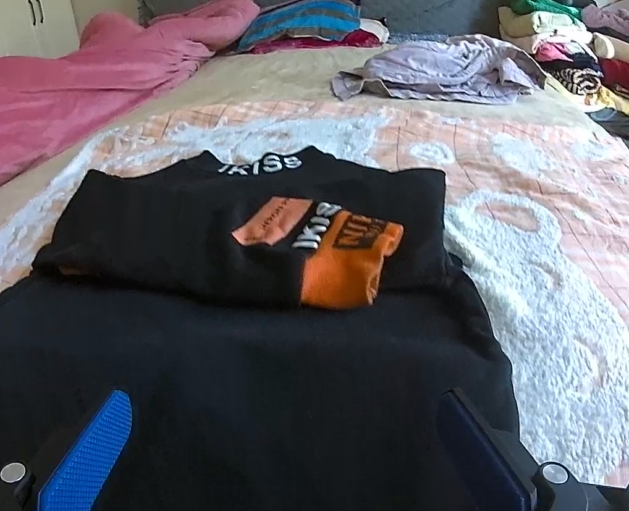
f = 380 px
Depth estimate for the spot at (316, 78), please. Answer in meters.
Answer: The spot at (316, 78) sits about 0.92 meters away.
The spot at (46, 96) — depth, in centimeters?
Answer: Looks like 65 centimeters.
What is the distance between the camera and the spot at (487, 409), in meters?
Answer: 0.16 meters or so.
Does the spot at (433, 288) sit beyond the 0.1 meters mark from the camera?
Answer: yes
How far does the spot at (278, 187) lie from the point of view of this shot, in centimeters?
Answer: Roughly 37 centimeters from the viewpoint.
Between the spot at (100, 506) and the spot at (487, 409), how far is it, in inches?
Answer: I'd say 8 inches.
